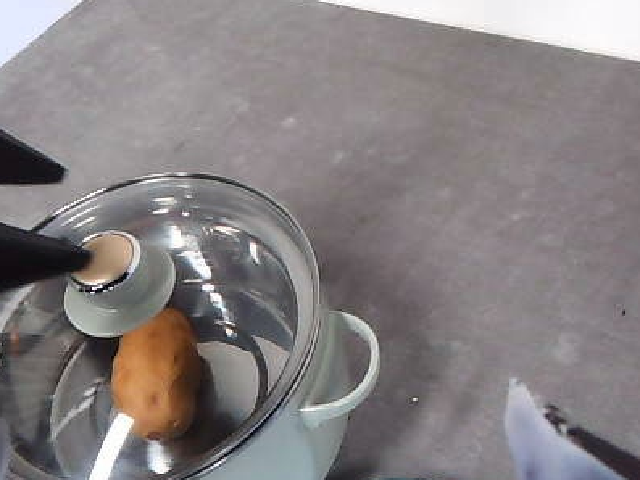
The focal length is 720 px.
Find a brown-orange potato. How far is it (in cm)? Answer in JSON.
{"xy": [158, 372], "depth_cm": 47.2}
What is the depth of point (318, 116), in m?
0.757
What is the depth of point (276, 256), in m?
0.486
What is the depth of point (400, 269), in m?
0.610
